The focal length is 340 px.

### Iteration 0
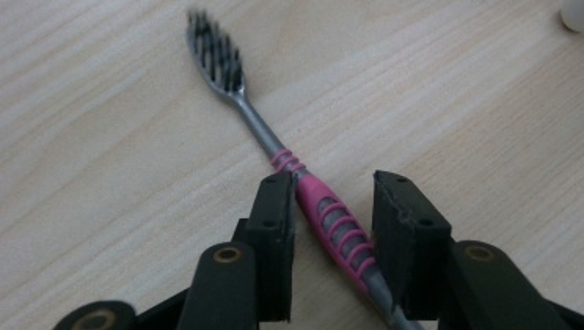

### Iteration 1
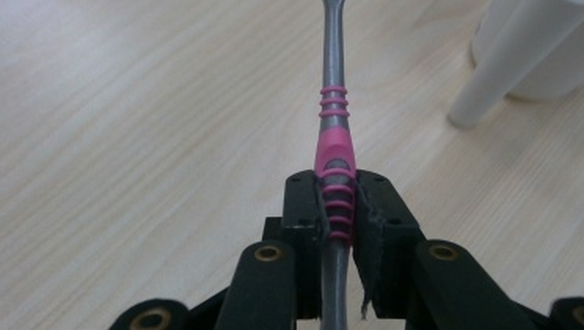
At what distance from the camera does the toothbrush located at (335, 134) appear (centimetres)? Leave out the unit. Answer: 9.6
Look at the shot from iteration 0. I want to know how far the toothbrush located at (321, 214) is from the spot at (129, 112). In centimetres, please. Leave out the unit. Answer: 8.3
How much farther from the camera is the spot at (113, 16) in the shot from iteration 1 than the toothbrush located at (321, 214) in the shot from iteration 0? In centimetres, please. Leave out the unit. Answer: 15.3
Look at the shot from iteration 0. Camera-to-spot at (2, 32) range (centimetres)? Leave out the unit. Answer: 13.7
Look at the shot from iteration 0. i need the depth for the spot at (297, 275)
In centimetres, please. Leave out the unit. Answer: 11.1
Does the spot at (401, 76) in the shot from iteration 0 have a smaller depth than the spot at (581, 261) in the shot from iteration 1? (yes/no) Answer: yes
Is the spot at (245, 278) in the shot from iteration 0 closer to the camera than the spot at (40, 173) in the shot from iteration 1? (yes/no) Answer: yes
